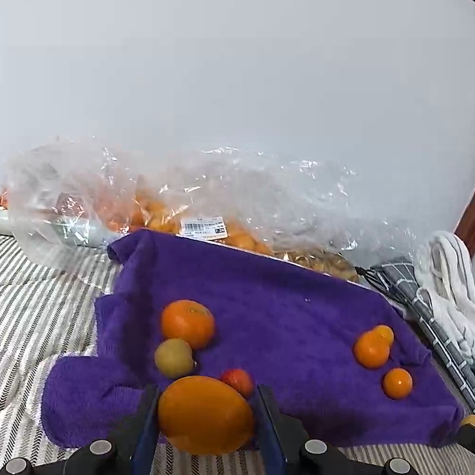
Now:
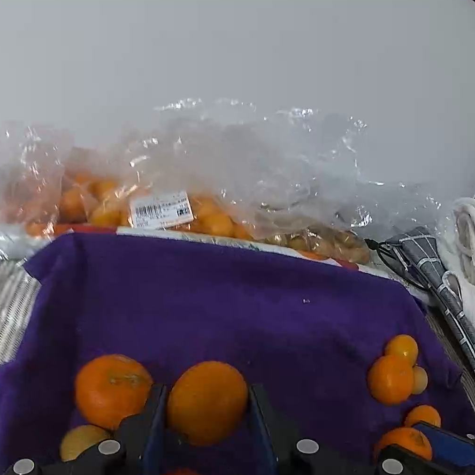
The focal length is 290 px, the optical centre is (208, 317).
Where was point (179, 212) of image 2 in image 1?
[216, 231]
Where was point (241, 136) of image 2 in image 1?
[263, 179]
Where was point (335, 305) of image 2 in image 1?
[329, 305]
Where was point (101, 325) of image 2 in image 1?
[168, 292]
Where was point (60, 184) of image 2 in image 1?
[133, 196]
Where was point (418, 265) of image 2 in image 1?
[397, 284]
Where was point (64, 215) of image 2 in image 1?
[133, 220]
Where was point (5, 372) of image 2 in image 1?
[116, 298]
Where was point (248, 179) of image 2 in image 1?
[266, 211]
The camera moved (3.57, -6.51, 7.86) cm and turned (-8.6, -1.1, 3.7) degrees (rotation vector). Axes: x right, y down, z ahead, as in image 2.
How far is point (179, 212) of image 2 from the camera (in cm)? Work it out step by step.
Match in image 1: (216, 231)
Lens distortion: too large to triangulate
Estimated depth ≈ 26.1 cm
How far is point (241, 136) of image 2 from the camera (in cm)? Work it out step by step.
Match in image 1: (263, 179)
Lens distortion: too large to triangulate
Estimated depth ≈ 26.7 cm
